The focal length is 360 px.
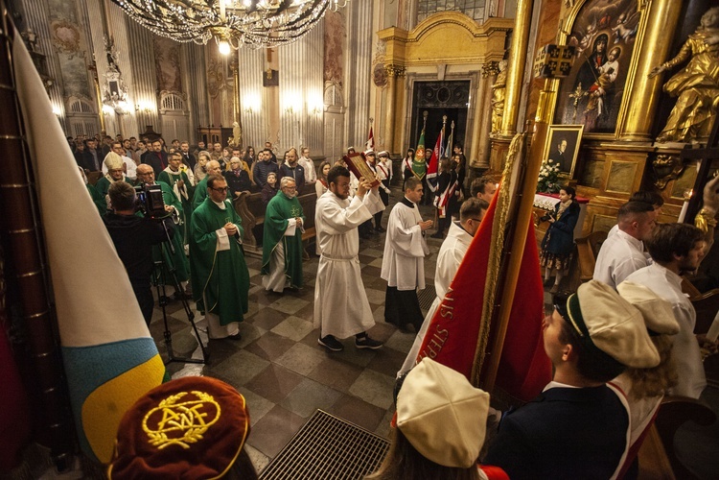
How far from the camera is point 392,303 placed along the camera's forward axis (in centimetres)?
476

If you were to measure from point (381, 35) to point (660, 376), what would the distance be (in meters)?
14.8

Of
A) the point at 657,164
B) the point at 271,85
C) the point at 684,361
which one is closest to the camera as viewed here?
the point at 684,361

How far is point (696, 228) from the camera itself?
231cm

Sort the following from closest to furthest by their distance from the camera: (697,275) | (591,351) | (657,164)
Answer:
(591,351) < (697,275) < (657,164)

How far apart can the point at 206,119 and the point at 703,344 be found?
822 inches

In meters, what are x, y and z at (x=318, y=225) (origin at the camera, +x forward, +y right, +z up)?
(4.02, -0.46, 0.17)

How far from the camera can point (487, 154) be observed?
13250mm

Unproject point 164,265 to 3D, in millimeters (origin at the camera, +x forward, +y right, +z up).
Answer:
(4000, -2188, -285)

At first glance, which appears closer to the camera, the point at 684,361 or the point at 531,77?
the point at 684,361

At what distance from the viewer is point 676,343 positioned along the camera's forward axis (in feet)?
7.68

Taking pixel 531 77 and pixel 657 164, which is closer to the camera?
pixel 657 164

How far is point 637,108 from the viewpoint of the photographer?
6.93 metres

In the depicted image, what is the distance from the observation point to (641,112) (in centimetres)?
688

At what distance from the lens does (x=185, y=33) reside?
268 inches

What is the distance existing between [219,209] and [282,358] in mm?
1859

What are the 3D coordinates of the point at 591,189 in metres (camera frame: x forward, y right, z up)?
(7.91, 5.15, 1.12)

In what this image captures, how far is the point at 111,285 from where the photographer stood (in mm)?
985

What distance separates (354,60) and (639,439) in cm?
1509

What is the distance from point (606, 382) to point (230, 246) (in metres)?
3.76

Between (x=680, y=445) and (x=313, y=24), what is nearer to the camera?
(x=680, y=445)

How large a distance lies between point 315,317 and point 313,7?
4855 mm

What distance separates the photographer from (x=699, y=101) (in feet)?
20.1
